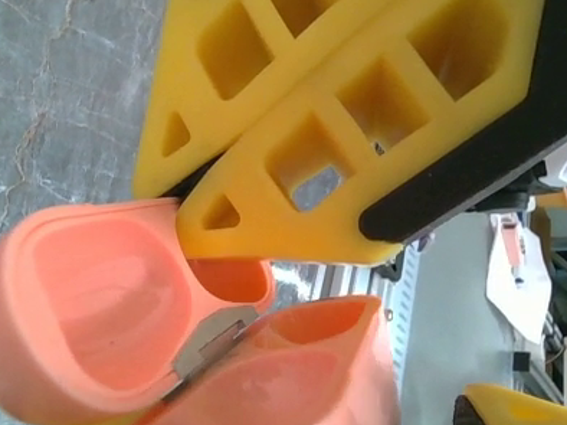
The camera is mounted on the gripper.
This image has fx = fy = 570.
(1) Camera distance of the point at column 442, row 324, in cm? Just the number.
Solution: 61.0
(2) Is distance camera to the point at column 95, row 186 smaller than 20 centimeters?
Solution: No
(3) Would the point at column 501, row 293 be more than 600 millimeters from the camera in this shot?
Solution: Yes
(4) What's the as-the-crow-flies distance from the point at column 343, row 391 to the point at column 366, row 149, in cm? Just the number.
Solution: 2.8
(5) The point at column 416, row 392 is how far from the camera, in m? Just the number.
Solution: 0.542
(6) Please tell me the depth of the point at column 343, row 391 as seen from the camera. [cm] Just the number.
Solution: 6.2
